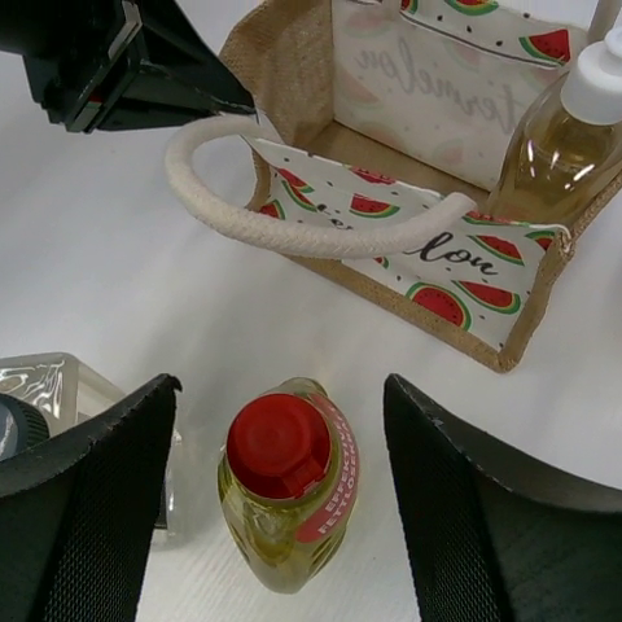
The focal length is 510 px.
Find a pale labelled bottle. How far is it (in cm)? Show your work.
Position in the image: (577, 136)
Opposite edges: (539, 97), (621, 170)
Size in pixels = sqrt((621 - 539)**2 + (170 - 97)**2) = 110 px
Physical size ~ 5.1 cm
Depth = focal length * physical size / size in pixels = 510 * 5.1 / 110 = 23.6 cm
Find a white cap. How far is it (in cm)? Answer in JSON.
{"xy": [610, 77], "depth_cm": 20.6}
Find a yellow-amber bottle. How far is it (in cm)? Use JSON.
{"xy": [288, 469], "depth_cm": 12.9}
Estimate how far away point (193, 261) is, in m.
0.390
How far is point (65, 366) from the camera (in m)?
0.197
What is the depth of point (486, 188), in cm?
37.9
